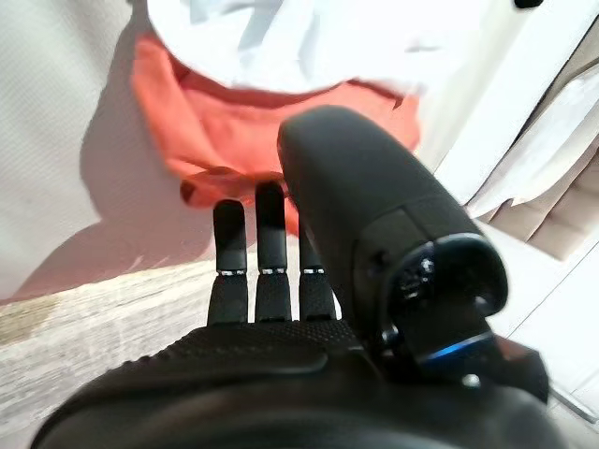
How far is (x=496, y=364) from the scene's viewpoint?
0.049 m

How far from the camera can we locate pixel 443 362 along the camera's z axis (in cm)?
4.8

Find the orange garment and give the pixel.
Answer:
(233, 140)
